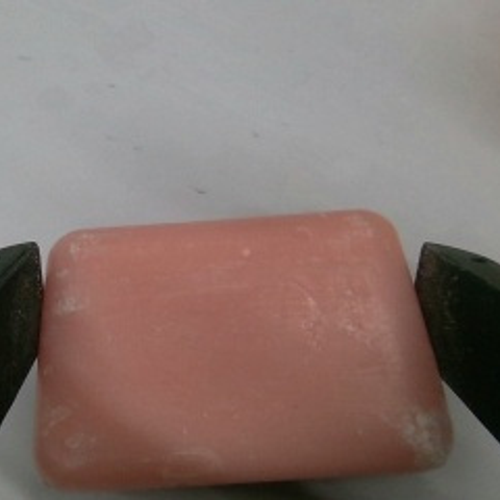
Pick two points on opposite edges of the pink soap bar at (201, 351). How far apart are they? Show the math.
True span ≈ 6.7 cm
Endpoints: (41, 362), (425, 338)
Span in the image = √((425 − 41)² + (362 − 338)²) = 385 px
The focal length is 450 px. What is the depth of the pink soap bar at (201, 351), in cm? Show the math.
Depth = focal length × true span / span in the image = 450 × 6.7 / 385 = 7.8 cm
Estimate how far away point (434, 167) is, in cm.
13.3
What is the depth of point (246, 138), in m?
0.143
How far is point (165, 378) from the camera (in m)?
0.076
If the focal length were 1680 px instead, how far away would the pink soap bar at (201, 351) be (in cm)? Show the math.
Depth = focal length × true span / span in the image = 1680 × 6.7 / 385 = 29.2 cm
